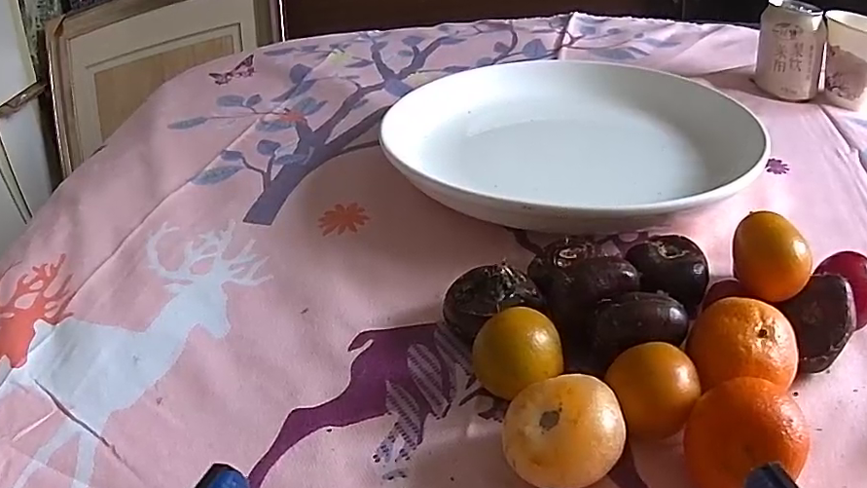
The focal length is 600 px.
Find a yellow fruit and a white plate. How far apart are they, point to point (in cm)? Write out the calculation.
Yellow fruit: pixel (516, 351), depth ~ 22.8 cm
White plate: pixel (549, 144), depth ~ 41.1 cm
Difference across the image ~ 13.3 cm
Depth difference = 41.1 - 22.8 = 18.3 cm
Straight-line distance = sqrt(difference across the image**2 + depth difference**2) = sqrt(13.3**2 + 18.3**2) = 22.6 cm
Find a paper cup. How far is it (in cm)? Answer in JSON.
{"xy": [862, 43], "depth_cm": 42.7}
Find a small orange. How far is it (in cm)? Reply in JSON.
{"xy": [743, 426], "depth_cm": 18.4}
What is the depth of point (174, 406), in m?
0.246
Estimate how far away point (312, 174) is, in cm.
40.9
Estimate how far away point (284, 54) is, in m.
0.636
